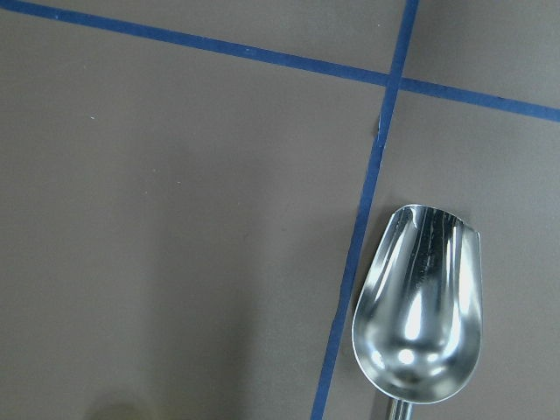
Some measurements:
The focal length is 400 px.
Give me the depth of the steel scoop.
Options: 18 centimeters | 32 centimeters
32 centimeters
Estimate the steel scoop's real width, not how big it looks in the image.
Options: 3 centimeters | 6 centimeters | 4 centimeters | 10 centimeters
10 centimeters
